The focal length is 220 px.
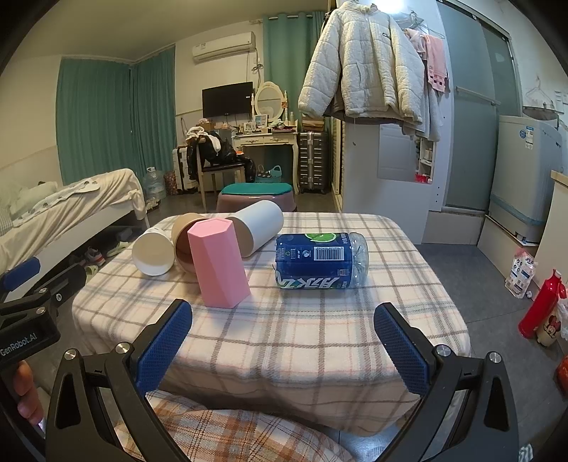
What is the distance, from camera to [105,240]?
149.2 centimetres

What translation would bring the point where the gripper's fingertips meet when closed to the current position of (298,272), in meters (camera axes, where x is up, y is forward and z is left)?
(-0.002, 0.121, -0.016)

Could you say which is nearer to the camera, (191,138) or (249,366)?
(249,366)

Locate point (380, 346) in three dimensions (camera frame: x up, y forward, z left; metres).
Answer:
(-0.109, 0.187, -0.098)

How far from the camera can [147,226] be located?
1693 millimetres

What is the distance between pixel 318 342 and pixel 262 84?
2.967 meters

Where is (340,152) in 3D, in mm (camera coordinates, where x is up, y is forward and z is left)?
(790, 1860, -522)

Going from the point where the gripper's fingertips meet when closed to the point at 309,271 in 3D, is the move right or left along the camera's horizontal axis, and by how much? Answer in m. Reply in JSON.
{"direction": "right", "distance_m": 0.029}

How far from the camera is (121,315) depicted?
22.3 cm

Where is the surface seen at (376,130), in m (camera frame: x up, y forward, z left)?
(0.622, 1.069, -0.530)

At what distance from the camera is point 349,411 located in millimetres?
184

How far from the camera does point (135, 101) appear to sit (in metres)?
2.547

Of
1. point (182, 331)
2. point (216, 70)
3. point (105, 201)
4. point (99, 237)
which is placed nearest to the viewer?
point (182, 331)

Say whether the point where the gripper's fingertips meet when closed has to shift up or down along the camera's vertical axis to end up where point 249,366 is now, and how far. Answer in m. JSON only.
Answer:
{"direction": "down", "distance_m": 0.083}

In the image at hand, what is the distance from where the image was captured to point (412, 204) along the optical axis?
1.234 m

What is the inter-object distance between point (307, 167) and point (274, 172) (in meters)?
0.423

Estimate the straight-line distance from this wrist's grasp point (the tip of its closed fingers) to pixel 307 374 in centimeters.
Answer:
9.8

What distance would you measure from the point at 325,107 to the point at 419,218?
3.088ft

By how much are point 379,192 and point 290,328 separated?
1229 millimetres

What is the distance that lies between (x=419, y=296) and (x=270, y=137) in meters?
2.369

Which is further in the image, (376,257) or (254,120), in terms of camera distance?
(254,120)

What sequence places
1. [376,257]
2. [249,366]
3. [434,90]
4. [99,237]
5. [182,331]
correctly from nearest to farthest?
[182,331]
[249,366]
[376,257]
[434,90]
[99,237]

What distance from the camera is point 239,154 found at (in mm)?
1870

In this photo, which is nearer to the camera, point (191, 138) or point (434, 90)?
point (434, 90)

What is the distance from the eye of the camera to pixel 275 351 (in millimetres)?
195

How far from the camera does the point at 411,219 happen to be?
4.203 feet

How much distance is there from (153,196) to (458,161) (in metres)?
3.280
